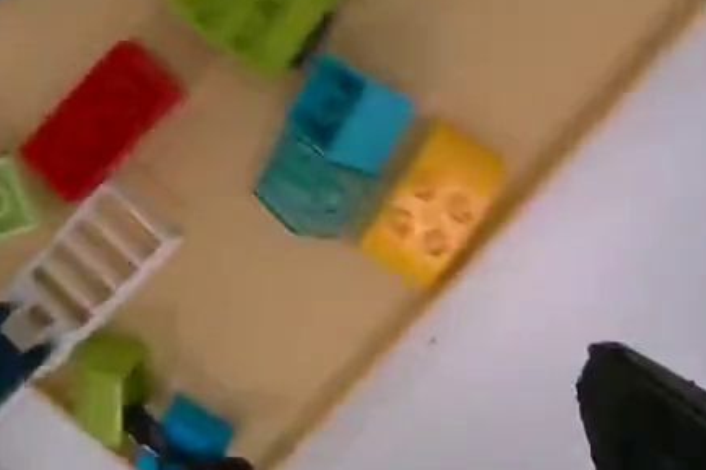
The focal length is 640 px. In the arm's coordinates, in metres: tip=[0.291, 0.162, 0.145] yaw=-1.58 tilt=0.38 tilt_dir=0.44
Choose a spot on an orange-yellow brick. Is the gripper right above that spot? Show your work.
Orange-yellow brick: pixel (433, 205)
Going straight down, the gripper lands at: (345, 190)
Offset right in the image: about 0.034 m
Offset up in the image: about -0.004 m
Image right, in the arm's axes = (cos(yaw), sin(yaw)) = (cos(-1.58), sin(-1.58)) = (-0.009, -1.000)
Image up, in the arm's axes = (-sin(yaw), cos(yaw)) = (1.000, -0.009)
Move = offset right * image right + offset up * image up = 0.034 * (-0.009, -1.000) + (-0.004) * (1.000, -0.009) = (-0.004, -0.034) m
Target = tip + move = (0.291, 0.162) + (-0.004, -0.034) = (0.287, 0.128) m
Distance to move = sqrt((-0.004)^2 + (-0.034)^2) = 0.034 m
Lined up (within 0.02 m)? 0.034 >= 0.02, so no
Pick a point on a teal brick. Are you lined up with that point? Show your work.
Teal brick: pixel (337, 135)
Going straight down, the gripper lands at: (345, 190)
Offset right in the image: about -0.001 m
Offset up in the image: about 0.024 m
Image right, in the arm's axes = (cos(yaw), sin(yaw)) = (cos(-1.58), sin(-1.58)) = (-0.009, -1.000)
Image up, in the arm's axes = (-sin(yaw), cos(yaw)) = (1.000, -0.009)
Move = offset right * image right + offset up * image up = -0.001 * (-0.009, -1.000) + 0.024 * (1.000, -0.009) = (0.024, 0.001) m
Target = tip + move = (0.291, 0.162) + (0.024, 0.001) = (0.315, 0.163) m
Distance to move = sqrt(0.024^2 + 0.001^2) = 0.024 m
Lined up (within 0.02 m)? 0.024 >= 0.02, so no
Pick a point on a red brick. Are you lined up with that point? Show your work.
Red brick: pixel (100, 119)
Going straight down, the gripper lands at: (345, 190)
Offset right in the image: about -0.099 m
Offset up in the image: about 0.028 m
Image right, in the arm's axes = (cos(yaw), sin(yaw)) = (cos(-1.58), sin(-1.58)) = (-0.009, -1.000)
Image up, in the arm's axes = (-sin(yaw), cos(yaw)) = (1.000, -0.009)
Move = offset right * image right + offset up * image up = -0.099 * (-0.009, -1.000) + 0.028 * (1.000, -0.009) = (0.029, 0.099) m
Target = tip + move = (0.291, 0.162) + (0.029, 0.099) = (0.320, 0.261) m
Distance to move = sqrt(0.029^2 + 0.099^2) = 0.103 m
Lined up (within 0.02 m)? 0.103 >= 0.02, so no
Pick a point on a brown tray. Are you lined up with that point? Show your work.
Brown tray: pixel (241, 308)
Going straight down, the gripper lands at: (345, 190)
Offset right in the image: about -0.047 m
Offset up in the image: about -0.057 m
Image right, in the arm's axes = (cos(yaw), sin(yaw)) = (cos(-1.58), sin(-1.58)) = (-0.009, -1.000)
Image up, in the arm's axes = (-sin(yaw), cos(yaw)) = (1.000, -0.009)
Move = offset right * image right + offset up * image up = -0.047 * (-0.009, -1.000) + (-0.057) * (1.000, -0.009) = (-0.057, 0.048) m
Target = tip + move = (0.291, 0.162) + (-0.057, 0.048) = (0.234, 0.210) m
Distance to move = sqrt((-0.057)^2 + 0.048^2) = 0.075 m
Lined up (within 0.02 m)? 0.075 >= 0.02, so no
